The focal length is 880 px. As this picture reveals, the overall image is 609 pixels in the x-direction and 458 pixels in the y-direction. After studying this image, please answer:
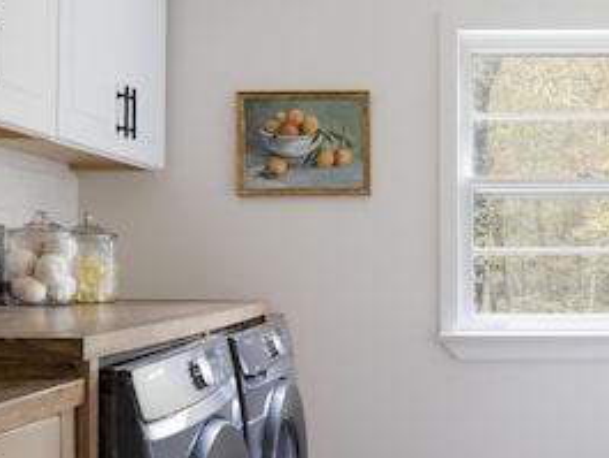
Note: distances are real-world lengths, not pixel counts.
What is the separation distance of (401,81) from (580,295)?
957mm

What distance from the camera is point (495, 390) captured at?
2.90 m

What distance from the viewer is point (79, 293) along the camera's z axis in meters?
2.69

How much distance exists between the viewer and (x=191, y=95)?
10.2 feet

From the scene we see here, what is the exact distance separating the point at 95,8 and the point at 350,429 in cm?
151

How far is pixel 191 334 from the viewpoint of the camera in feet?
6.66

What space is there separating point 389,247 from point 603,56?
1002 mm

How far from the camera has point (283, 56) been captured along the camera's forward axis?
3060 millimetres

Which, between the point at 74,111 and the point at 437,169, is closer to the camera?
the point at 74,111

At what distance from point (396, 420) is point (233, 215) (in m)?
0.88

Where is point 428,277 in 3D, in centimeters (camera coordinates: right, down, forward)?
(42, 16, 295)

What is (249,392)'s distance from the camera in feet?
6.82

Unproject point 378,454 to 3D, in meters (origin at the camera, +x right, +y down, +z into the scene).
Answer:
(0.25, 0.76, 2.95)

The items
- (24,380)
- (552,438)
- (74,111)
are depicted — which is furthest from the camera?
(552,438)

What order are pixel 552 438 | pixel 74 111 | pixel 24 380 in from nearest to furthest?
pixel 24 380 → pixel 74 111 → pixel 552 438

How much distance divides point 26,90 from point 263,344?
0.80 metres

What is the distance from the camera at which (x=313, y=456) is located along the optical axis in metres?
2.99

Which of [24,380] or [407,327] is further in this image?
[407,327]

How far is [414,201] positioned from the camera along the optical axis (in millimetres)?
2965

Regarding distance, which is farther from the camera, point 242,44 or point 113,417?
point 242,44

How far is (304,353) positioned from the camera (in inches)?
118

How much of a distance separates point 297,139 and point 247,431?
1.26m

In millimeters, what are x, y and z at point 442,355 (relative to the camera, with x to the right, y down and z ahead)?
(463, 425, 2927)
